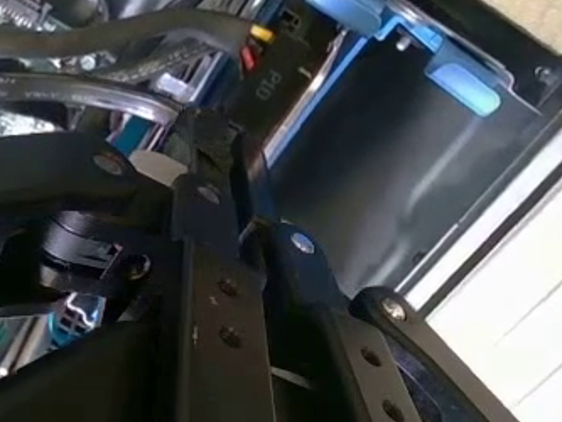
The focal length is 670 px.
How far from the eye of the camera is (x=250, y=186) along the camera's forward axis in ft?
0.450

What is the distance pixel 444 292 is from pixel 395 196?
48 mm

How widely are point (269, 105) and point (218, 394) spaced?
0.326 ft

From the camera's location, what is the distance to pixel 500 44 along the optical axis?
0.150m

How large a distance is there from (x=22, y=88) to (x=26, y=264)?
5.4 centimetres

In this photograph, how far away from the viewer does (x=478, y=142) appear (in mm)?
184

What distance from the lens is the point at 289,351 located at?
0.342 feet

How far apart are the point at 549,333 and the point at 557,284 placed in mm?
32

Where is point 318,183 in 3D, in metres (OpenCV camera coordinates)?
(0.012, -0.009, 0.221)

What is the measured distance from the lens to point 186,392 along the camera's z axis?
0.238 feet

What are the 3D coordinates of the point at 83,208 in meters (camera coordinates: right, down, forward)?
(-0.031, 0.000, 0.103)

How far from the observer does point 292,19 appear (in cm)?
15.3

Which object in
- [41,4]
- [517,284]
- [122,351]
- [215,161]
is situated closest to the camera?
[122,351]

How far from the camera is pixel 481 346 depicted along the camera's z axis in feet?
1.272

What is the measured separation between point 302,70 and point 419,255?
0.190ft

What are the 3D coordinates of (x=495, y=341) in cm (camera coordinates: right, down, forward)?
(11.6, 7.1, 38.7)

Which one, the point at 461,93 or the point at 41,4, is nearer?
the point at 461,93

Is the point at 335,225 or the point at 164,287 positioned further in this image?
the point at 335,225

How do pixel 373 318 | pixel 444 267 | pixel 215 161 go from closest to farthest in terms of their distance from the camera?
pixel 373 318 → pixel 215 161 → pixel 444 267

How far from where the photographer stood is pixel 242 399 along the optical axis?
0.076m

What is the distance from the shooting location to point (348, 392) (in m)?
0.086

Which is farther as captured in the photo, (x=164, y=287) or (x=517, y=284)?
(x=517, y=284)
